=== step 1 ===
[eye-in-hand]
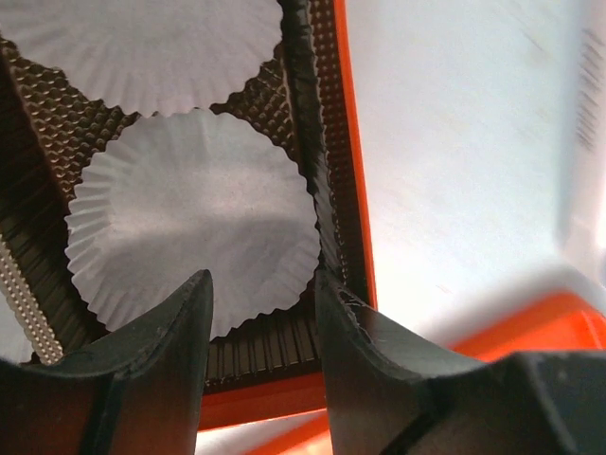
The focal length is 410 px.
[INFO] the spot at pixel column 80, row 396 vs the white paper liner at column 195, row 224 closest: the spot at pixel column 80, row 396
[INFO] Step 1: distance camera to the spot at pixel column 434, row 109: 155 millimetres
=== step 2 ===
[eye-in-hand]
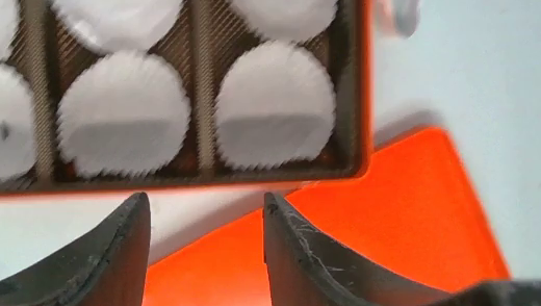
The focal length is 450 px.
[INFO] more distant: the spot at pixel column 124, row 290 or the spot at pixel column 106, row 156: the spot at pixel column 106, row 156
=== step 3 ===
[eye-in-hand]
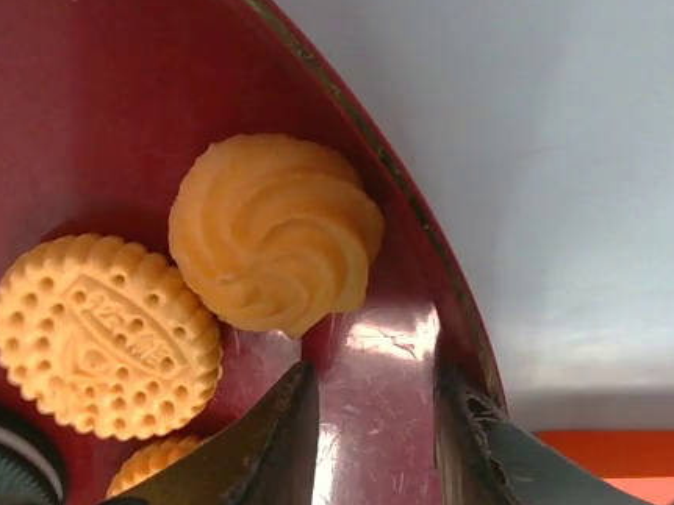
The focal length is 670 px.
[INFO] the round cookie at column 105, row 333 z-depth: 132 millimetres
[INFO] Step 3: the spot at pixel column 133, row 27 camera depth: 118 millimetres
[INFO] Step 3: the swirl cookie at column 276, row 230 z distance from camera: 113 millimetres
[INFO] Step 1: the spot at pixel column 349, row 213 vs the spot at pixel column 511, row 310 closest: the spot at pixel column 349, row 213
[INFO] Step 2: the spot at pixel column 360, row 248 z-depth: 371 millimetres
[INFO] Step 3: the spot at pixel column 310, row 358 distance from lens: 140 millimetres
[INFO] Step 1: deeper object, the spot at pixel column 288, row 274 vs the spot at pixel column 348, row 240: the spot at pixel column 288, row 274
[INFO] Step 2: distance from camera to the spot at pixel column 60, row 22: 284 millimetres
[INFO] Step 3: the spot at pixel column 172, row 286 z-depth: 130 millimetres
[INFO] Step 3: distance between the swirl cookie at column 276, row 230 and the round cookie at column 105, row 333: 44 millimetres
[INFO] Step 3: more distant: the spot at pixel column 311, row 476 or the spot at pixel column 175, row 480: the spot at pixel column 311, row 476
